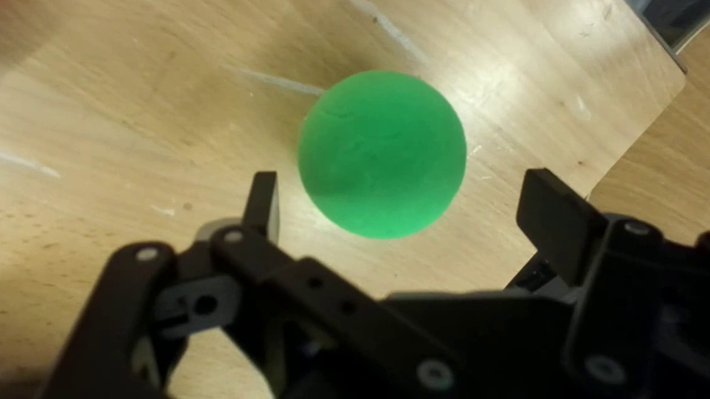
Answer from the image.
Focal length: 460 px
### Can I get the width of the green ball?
approx. 2.3 inches

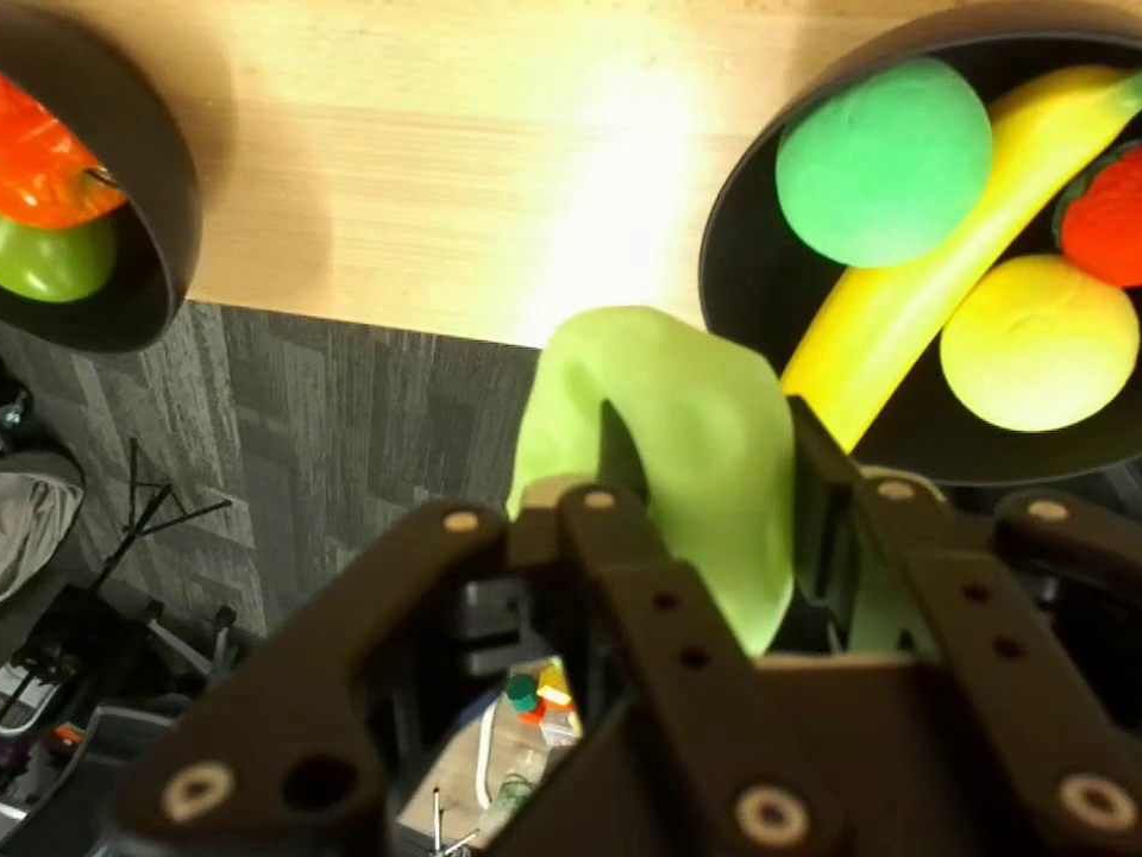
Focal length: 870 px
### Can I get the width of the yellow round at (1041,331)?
approx. 2.3 inches

